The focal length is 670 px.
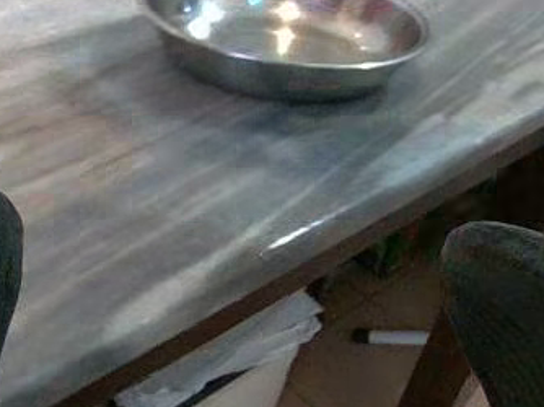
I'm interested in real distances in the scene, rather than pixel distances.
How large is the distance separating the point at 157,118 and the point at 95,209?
7.4 centimetres

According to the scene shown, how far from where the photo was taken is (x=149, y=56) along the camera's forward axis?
34.7 centimetres

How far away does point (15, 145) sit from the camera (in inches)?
10.37

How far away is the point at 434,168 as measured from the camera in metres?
0.300

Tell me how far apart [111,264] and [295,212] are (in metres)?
0.076

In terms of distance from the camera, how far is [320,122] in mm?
315

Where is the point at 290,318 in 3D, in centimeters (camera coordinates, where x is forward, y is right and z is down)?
(84.9, 2.3, 14.6)

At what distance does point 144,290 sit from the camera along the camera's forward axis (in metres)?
0.210

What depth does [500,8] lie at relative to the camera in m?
0.494

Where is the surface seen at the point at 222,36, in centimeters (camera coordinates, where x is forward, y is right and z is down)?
(36.0, -2.7, -9.2)

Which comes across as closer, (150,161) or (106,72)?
(150,161)

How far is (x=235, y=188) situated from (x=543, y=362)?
0.619 feet

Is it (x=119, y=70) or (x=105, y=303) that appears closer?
(x=105, y=303)

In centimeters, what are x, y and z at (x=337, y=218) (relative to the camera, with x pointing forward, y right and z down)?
(25.8, 2.5, 0.6)

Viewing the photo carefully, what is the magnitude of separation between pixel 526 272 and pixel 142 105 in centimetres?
24.5

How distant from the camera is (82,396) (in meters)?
0.191

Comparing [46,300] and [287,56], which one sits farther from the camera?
[287,56]

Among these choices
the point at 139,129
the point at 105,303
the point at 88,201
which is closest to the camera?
the point at 105,303

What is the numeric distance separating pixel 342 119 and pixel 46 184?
0.146 m

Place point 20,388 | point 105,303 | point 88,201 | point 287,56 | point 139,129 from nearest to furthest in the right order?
point 20,388 < point 105,303 < point 88,201 < point 139,129 < point 287,56

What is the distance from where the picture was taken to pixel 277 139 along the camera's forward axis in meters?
0.298

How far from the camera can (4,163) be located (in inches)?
9.95
